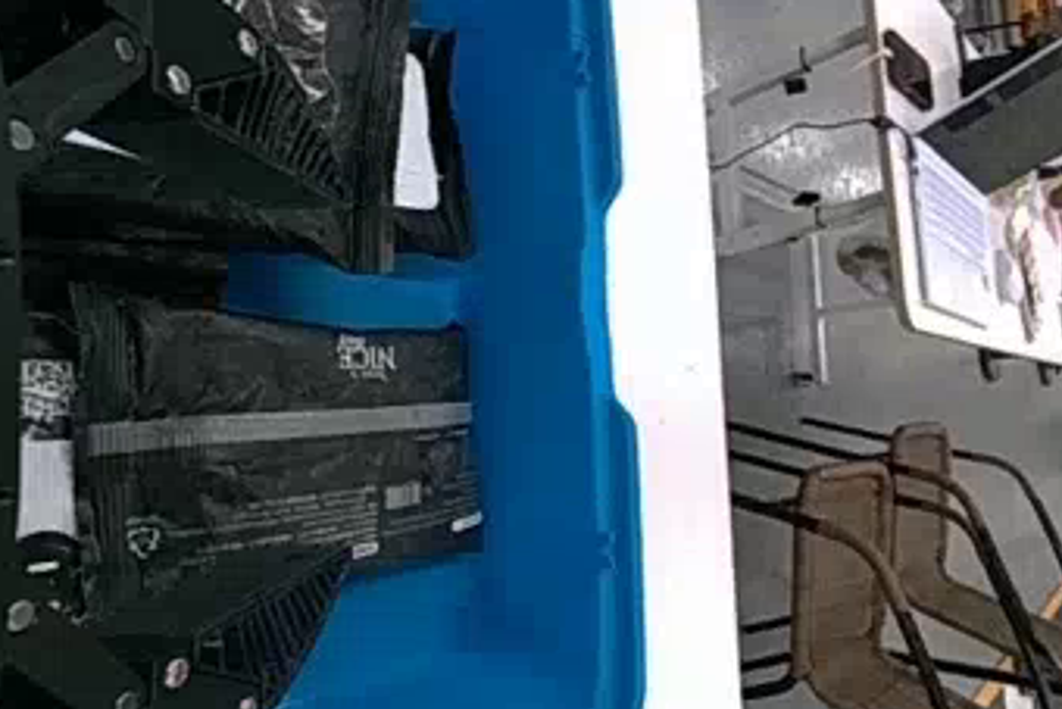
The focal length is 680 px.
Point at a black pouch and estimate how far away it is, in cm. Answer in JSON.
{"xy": [276, 435], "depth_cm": 19.4}
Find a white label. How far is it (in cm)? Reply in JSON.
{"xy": [413, 173], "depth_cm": 23.7}
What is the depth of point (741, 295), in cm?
195.7
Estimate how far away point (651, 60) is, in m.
0.414
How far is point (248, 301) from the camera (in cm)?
22.2
